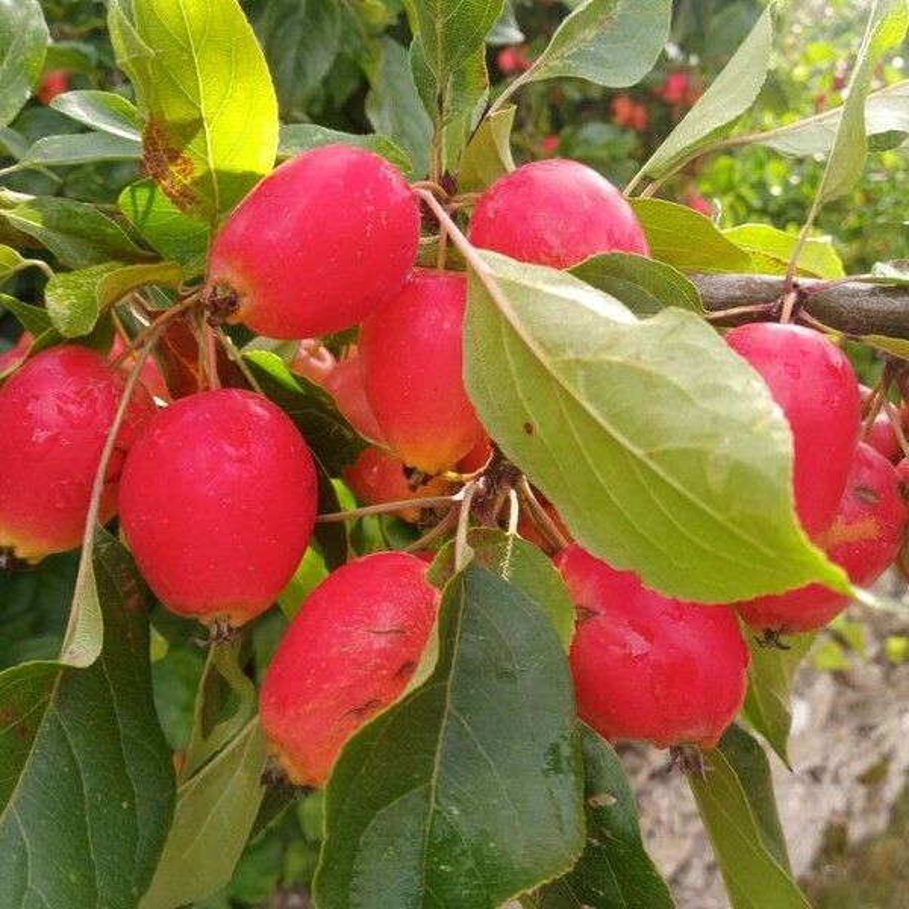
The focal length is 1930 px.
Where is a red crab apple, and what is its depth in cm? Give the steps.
Position in the image: (217, 505)
Edge pixels: (211, 620), (226, 390)
Size in the image = √((226 - 211)² + (620 - 390)²) = 230 px
Physical size ≈ 4.1 cm
Distance = focal length × physical size / size in the image = 1930 × 4.1 / 230 = 34.4 cm
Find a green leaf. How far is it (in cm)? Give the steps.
Position in the image: (640, 434)
Edge pixels: (470, 279), (843, 588)
Size in the image = √((843 - 470)² + (588 - 279)²) = 484 px
Physical size ≈ 7.4 cm
Distance = focal length × physical size / size in the image = 1930 × 7.4 / 484 = 29.5 cm
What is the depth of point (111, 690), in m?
0.365
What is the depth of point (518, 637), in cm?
33.2
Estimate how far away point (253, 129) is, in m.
0.358
